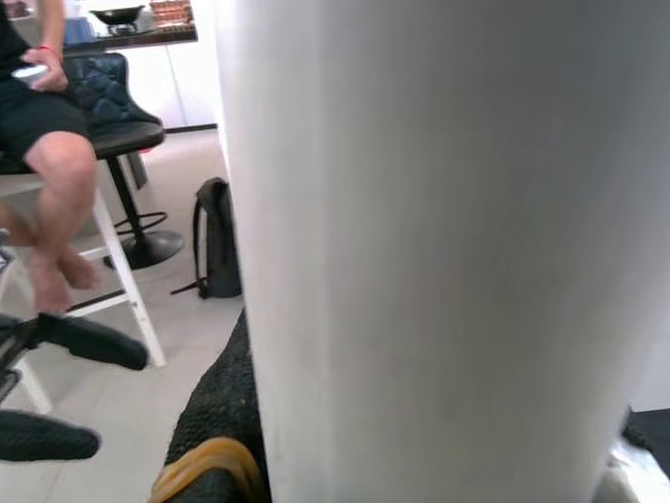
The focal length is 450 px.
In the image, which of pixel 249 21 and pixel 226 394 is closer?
pixel 249 21

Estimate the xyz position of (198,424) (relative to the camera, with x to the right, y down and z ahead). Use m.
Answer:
(-0.020, 0.025, 0.065)

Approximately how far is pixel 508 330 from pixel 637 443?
37 millimetres

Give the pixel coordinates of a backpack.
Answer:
[216,237]

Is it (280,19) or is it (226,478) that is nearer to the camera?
(280,19)

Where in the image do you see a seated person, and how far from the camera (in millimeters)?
(42, 144), 1023 millimeters

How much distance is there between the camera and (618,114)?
0.120ft

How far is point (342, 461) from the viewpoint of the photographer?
2.20 inches

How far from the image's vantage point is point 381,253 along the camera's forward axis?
0.043m

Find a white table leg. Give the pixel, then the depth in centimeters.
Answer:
(429, 256), 4.2 centimeters

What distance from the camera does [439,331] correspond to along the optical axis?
0.046 metres

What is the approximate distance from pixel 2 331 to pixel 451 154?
309mm

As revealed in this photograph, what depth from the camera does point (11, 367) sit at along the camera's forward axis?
26.4 centimetres

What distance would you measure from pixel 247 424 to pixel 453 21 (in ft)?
0.189

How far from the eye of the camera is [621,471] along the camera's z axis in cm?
6.0

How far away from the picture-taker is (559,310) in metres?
0.044

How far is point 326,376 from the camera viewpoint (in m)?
0.052

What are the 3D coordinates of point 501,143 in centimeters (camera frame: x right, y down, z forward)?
(1.4, -0.9, 3.8)
